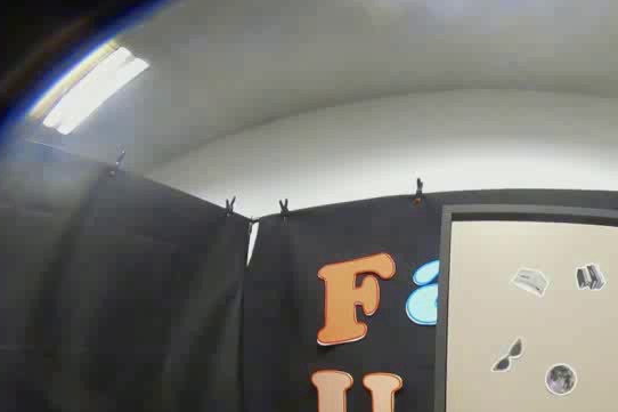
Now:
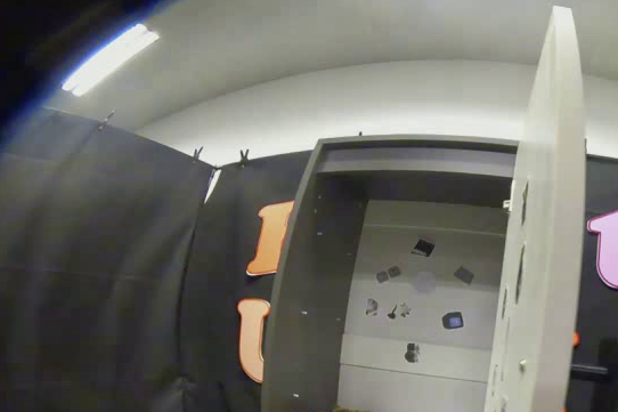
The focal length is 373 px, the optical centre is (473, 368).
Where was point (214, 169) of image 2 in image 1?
[251, 222]
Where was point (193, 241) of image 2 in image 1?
[243, 302]
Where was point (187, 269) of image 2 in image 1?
[242, 330]
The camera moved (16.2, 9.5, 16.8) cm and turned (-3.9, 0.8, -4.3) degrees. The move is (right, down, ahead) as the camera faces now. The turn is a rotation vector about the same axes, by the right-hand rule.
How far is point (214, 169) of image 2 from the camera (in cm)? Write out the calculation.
In image 1: (251, 222)
Lens distortion: too large to triangulate
Depth by eye ≈ 102.1 cm
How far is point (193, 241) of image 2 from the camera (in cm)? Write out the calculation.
In image 1: (243, 302)
Lens distortion: too large to triangulate
Depth by eye ≈ 99.5 cm
